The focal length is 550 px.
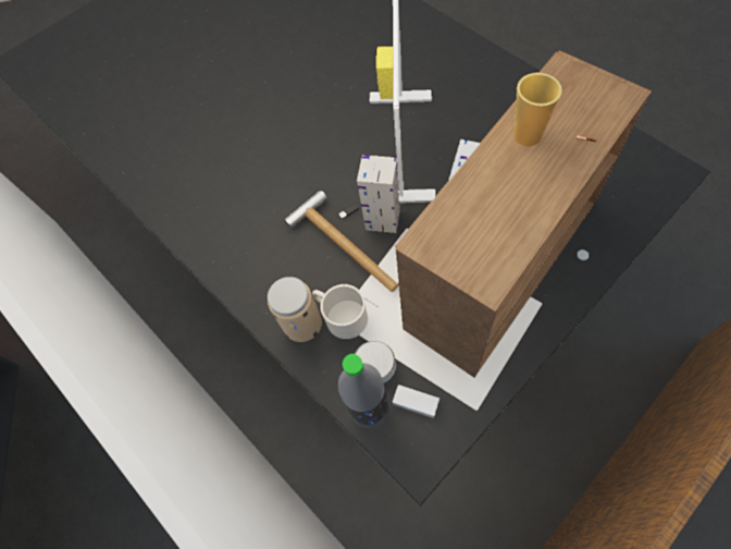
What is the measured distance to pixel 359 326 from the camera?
1.131 metres

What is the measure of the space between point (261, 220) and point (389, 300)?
0.372 m

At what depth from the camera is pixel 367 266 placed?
47.64 inches

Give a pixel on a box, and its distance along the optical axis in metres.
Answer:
(416, 401), 1.071 metres

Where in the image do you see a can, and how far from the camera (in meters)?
(379, 357), 1.102 meters

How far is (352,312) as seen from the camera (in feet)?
3.888

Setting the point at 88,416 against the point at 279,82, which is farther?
the point at 279,82

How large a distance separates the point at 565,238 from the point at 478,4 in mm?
1743

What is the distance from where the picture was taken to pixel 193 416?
1.166 metres

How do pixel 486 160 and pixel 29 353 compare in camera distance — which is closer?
pixel 486 160

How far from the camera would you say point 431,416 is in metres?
1.068

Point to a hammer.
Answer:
(338, 239)

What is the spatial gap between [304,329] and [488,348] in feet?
1.240

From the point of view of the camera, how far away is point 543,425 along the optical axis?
5.436 feet

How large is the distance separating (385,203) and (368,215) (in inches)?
2.70

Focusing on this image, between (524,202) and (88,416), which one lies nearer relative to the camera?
(88,416)

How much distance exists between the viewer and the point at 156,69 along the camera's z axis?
1.580m

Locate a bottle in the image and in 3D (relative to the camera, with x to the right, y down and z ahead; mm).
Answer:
[363,392], at (-2, 191, 890)

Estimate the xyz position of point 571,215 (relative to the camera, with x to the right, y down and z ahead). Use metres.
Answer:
(0.398, -0.114, 1.042)

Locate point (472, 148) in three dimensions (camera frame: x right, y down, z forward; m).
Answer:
(0.261, -0.305, 1.323)

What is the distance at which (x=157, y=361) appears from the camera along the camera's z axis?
139.7 cm
